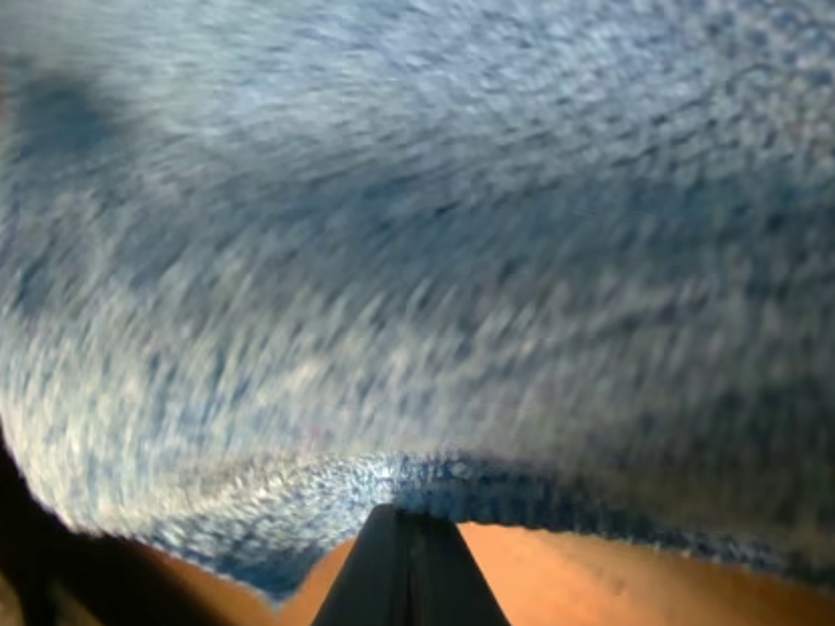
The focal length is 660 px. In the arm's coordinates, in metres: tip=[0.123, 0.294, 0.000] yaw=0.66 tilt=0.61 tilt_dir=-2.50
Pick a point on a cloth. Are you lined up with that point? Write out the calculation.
Cloth: pixel (534, 240)
Where the gripper would land if lowered straight down: (450, 496)
Offset right in the image ≈ 0.012 m
Offset up in the image ≈ 0.046 m
Image right, in the arm's axes = (cos(yaw), sin(yaw)) = (cos(0.66), sin(0.66)) = (0.790, 0.613)
Image up, in the arm's axes = (-sin(yaw), cos(yaw)) = (-0.613, 0.790)
Move = offset right × image right + offset up × image up = 0.012 × (0.790, 0.613) + 0.046 × (-0.613, 0.790) = (-0.019, 0.044) m
New position = tip + move = (0.123, 0.294) + (-0.019, 0.044) = (0.104, 0.338) m
Distance to move = √((-0.019)² + 0.044²) = 0.048 m
Lined up (within 0.02 m)? 0.048 ≥ 0.02, so no
